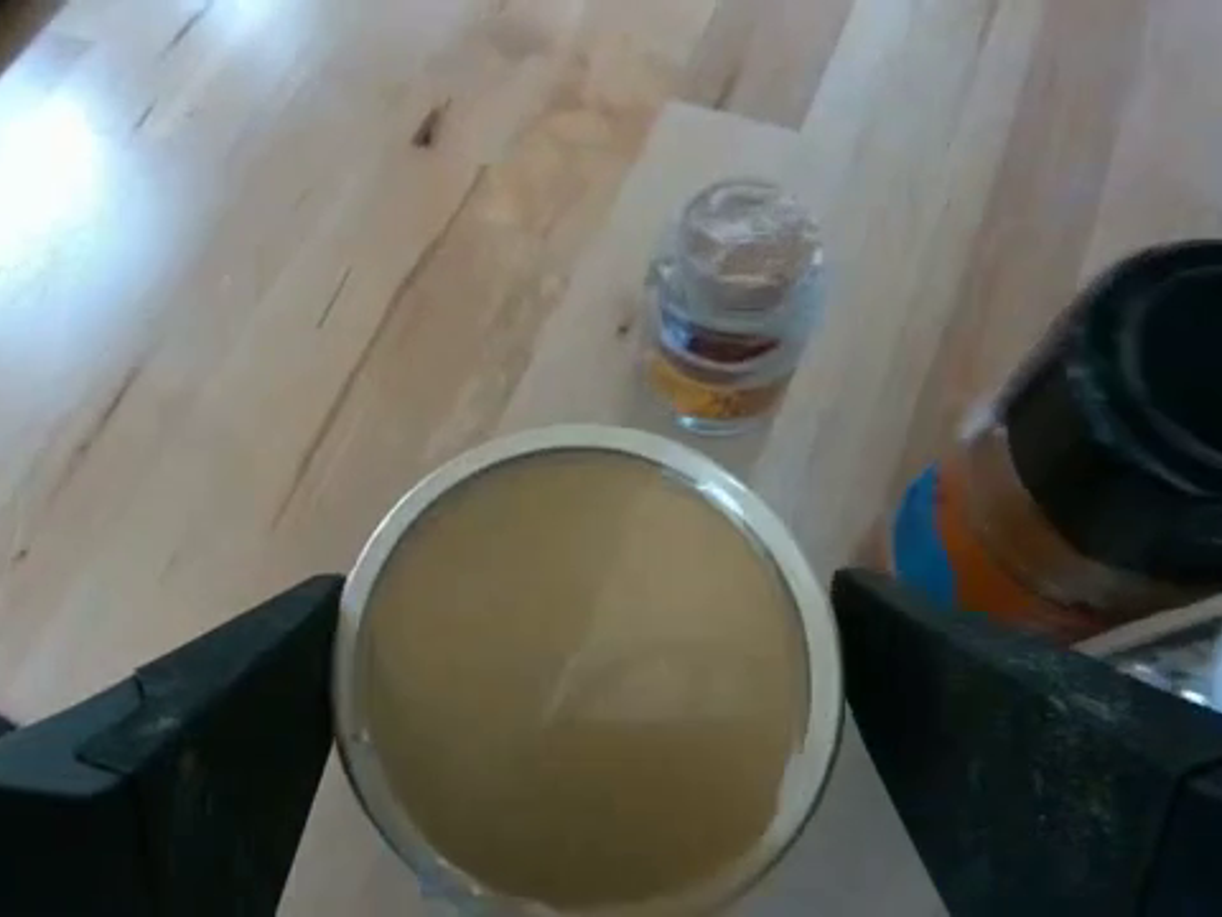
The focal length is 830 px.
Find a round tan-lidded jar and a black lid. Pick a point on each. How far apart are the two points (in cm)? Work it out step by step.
Round tan-lidded jar: pixel (591, 699), depth ≈ 9.6 cm
Black lid: pixel (1157, 416), depth ≈ 10.3 cm
Gap in the image plane ≈ 8.0 cm
Depth gap = 10.3 - 9.6 = 0.7 cm
Total distance = sqrt(gap in the image plane^2 + depth gap^2) = sqrt(8.0^2 + 0.7^2) = 8.0 cm
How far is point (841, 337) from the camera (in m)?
0.229
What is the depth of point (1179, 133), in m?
0.244
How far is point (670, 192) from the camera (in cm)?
25.5
